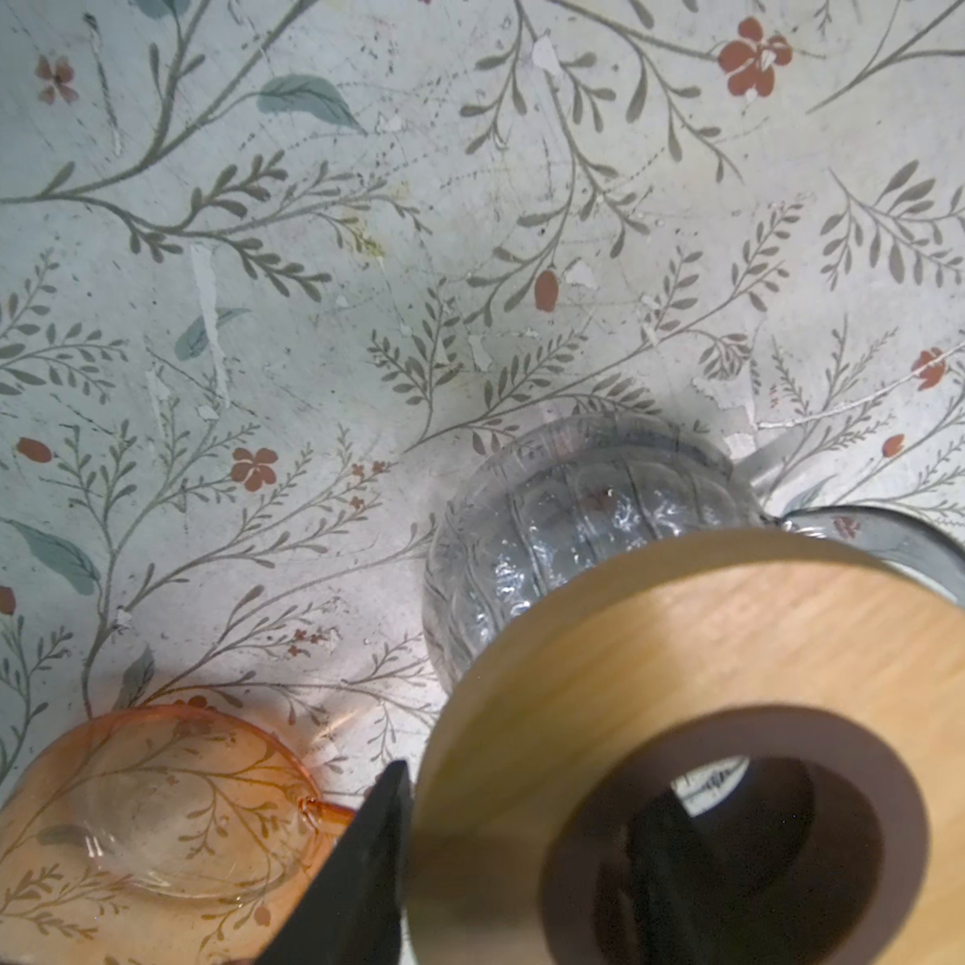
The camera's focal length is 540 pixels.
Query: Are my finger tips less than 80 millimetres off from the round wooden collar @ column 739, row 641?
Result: Yep
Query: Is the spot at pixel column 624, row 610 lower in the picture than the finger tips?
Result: Nope
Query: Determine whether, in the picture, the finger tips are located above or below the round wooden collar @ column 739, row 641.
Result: Below
